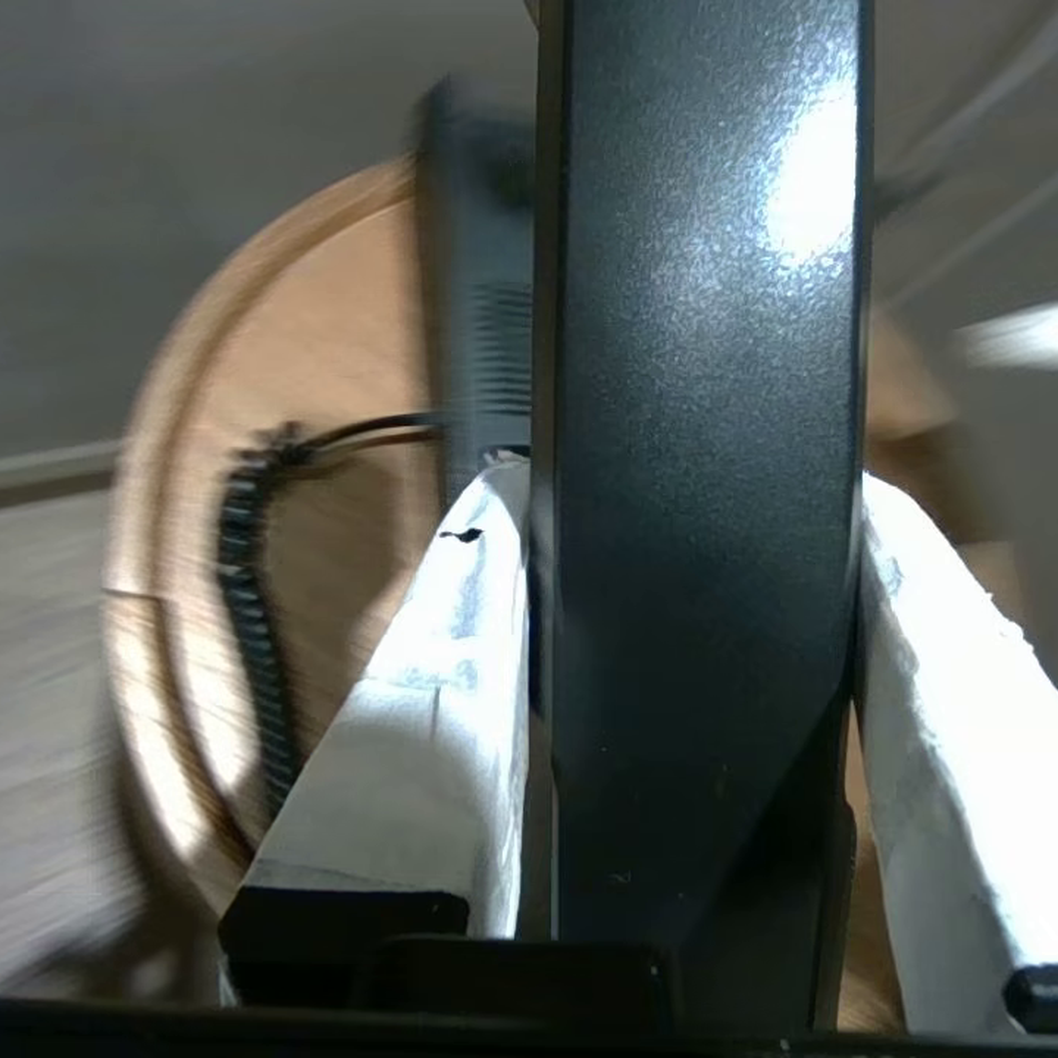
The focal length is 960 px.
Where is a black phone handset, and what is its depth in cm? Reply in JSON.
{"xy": [703, 440], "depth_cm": 10.6}
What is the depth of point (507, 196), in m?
0.372
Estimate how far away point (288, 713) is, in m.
0.327
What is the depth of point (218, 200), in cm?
52.8
